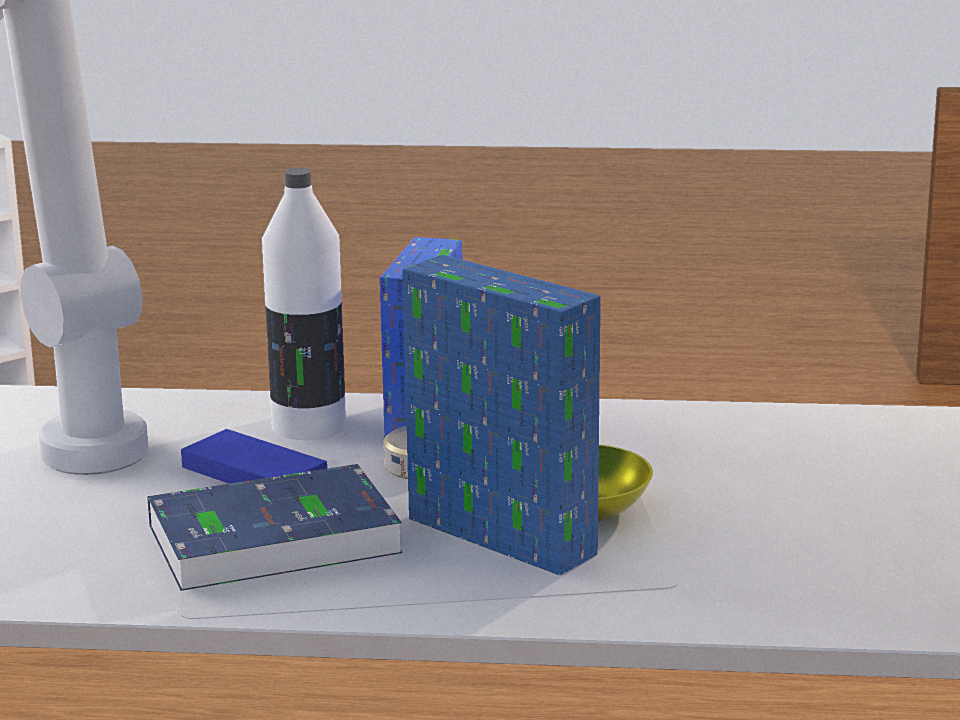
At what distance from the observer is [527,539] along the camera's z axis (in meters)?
2.000

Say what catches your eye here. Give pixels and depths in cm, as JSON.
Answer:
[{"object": "box", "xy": [503, 410], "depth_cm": 197.1}]

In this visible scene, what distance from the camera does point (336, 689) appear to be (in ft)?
11.017

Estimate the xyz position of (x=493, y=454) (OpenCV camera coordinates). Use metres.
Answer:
(0.014, 0.095, 1.998)

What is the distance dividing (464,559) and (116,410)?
18.79 inches

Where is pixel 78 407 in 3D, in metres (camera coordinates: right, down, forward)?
(-0.449, 0.053, 2.224)

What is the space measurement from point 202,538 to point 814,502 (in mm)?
655

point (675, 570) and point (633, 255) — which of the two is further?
point (633, 255)

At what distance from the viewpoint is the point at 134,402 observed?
95.64 inches

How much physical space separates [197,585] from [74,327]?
1.194 feet

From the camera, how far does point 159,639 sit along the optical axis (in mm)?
1903

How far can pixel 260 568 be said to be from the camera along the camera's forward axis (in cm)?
198.8

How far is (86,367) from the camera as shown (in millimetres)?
2207

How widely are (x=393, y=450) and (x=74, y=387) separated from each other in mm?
363

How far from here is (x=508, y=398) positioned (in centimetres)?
196.2

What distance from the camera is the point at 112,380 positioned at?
7.321 ft

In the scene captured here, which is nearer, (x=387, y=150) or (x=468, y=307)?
(x=468, y=307)

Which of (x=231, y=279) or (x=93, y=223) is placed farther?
(x=231, y=279)
